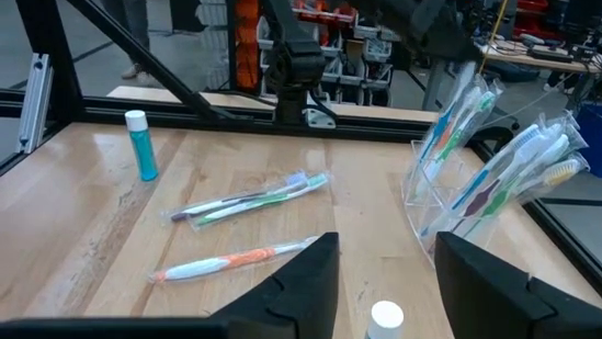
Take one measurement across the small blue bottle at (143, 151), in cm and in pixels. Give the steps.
Physical span ≈ 9.5 cm
Endpoints: (133, 110), (150, 180)
Span in the image = √((150 − 133)² + (180 − 110)²) = 72 px
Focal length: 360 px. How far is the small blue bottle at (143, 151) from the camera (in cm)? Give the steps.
Depth = focal length × physical span / span in the image = 360 × 9.5 / 72 = 47.5 cm
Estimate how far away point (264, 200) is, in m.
0.466
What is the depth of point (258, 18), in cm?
229.1
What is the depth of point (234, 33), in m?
2.373
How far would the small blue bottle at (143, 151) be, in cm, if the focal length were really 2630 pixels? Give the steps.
Depth = focal length × physical span / span in the image = 2630 × 9.5 / 72 = 347.0 cm
